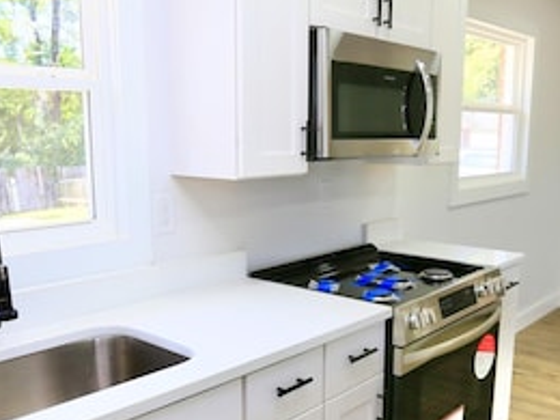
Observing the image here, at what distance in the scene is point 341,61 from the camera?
2110 mm

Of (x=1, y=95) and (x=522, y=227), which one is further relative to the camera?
(x=522, y=227)

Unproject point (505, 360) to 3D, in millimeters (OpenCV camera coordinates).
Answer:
(1028, 691, 2772)

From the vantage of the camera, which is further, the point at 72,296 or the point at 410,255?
the point at 410,255

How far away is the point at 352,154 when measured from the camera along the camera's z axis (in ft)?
7.19

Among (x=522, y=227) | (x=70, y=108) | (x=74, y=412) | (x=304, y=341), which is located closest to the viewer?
(x=74, y=412)

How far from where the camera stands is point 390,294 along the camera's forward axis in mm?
2082

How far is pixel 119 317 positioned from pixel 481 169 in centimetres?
296

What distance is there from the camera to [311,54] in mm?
2062

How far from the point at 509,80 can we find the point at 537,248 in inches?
51.3

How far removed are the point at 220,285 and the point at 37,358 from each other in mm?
703

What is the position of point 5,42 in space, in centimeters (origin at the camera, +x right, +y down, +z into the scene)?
(-75, -45, 180)

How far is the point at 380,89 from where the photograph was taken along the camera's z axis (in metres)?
2.30

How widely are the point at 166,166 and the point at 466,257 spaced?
1392 mm

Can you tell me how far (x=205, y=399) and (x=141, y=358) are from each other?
39 centimetres

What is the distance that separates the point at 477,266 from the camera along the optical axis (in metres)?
2.51

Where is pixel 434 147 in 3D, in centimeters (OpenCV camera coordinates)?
(64, -25, 261)

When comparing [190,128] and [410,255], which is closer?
[190,128]

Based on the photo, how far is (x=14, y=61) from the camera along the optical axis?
1.82 m

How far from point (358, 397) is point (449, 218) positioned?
1.93m

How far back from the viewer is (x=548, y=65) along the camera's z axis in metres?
4.45

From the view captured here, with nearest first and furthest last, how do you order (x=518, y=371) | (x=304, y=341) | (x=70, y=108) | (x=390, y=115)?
1. (x=304, y=341)
2. (x=70, y=108)
3. (x=390, y=115)
4. (x=518, y=371)

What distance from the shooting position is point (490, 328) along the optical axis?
2402mm
